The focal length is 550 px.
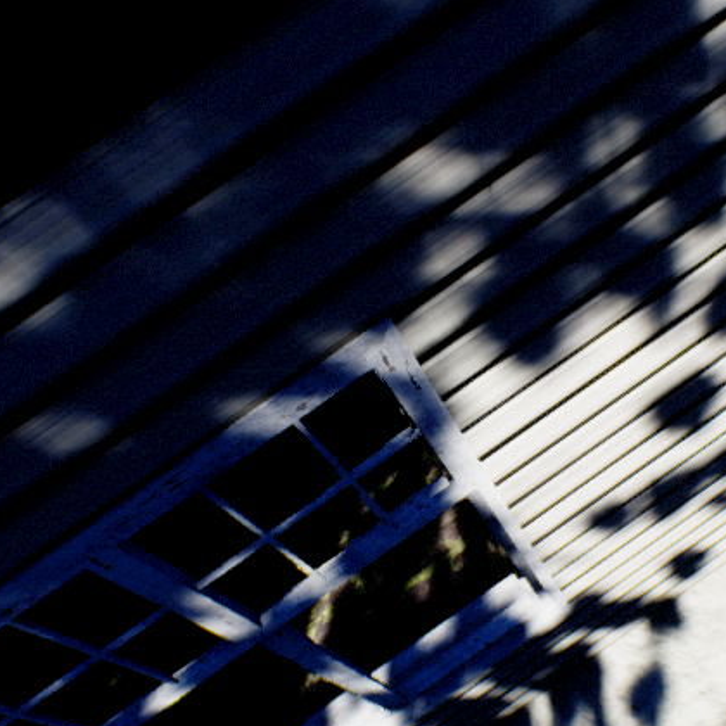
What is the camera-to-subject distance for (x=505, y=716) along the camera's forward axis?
307cm

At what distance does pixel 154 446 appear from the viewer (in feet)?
4.58

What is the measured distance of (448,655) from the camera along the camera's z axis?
2.75 meters

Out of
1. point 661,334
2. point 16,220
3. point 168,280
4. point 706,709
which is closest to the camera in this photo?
point 16,220

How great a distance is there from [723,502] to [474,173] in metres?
2.38

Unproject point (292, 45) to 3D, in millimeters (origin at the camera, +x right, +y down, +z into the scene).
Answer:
(-117, -565, 1081)

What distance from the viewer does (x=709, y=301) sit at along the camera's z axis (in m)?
1.81

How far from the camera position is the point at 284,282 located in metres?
1.29

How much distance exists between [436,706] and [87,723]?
142 inches

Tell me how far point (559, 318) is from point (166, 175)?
3.60 ft

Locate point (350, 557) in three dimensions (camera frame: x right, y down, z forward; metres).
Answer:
(-0.04, 0.69, 1.89)

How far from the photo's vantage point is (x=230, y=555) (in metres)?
5.20

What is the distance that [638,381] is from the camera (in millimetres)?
1897

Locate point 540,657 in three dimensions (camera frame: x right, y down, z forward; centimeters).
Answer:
(98, 163, 282)

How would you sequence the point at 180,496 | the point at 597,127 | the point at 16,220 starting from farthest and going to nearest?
1. the point at 180,496
2. the point at 597,127
3. the point at 16,220

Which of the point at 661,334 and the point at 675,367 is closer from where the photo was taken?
the point at 661,334

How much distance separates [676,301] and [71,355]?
173 cm

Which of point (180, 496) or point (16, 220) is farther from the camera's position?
point (180, 496)

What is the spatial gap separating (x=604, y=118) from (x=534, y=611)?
88.3 inches

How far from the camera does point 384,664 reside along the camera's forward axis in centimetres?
372

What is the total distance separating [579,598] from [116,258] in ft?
8.43

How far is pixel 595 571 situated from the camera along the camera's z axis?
2525 mm

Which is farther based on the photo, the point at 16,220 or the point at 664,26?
the point at 664,26
